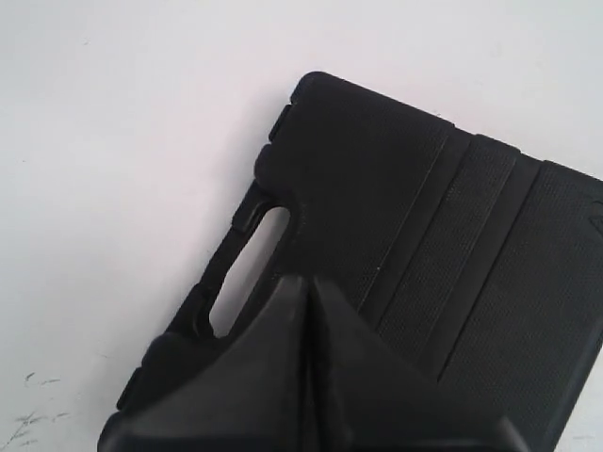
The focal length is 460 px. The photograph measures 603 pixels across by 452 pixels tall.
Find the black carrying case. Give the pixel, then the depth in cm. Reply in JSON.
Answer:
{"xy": [424, 236], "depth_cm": 25.2}

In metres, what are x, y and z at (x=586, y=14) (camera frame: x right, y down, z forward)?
(0.194, -0.130, 0.317)

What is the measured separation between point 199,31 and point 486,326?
29.6 centimetres

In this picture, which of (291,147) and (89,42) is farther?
(89,42)

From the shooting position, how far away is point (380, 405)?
6.0 cm

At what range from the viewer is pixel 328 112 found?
0.916 feet

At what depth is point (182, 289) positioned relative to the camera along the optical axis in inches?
13.06

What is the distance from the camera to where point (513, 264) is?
242mm

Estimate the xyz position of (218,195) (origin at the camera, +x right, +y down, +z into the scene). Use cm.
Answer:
(-6.0, -0.8, 34.0)

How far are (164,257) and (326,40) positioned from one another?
0.658 ft

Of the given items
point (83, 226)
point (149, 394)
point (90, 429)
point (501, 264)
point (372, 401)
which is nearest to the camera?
point (372, 401)

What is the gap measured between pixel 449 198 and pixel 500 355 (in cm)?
8.4

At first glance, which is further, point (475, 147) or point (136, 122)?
point (136, 122)

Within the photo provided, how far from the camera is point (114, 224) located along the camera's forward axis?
0.352m

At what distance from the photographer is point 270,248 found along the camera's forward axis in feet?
1.066

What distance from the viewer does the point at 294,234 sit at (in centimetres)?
27.2

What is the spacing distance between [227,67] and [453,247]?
21.9 cm

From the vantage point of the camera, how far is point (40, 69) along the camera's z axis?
0.391m
